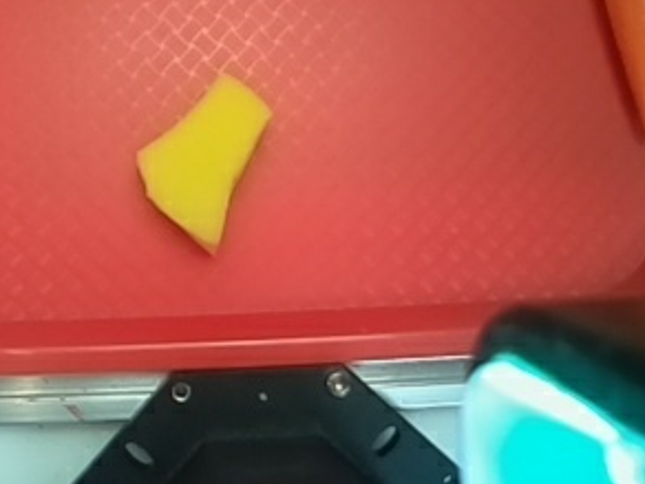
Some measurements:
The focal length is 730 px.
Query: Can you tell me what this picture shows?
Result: A small yellow piece with an irregular outline lies on a red textured tray, with a black bracket-like part below it and a blurry black and turquoise object in the lower right corner.
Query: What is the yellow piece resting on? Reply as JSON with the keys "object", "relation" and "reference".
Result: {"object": "yellow piece", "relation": "on", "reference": "red tray"}
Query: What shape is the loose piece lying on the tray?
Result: Irregular, tapering to a point
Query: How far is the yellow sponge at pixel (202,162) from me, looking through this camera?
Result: About 25.8 cm.
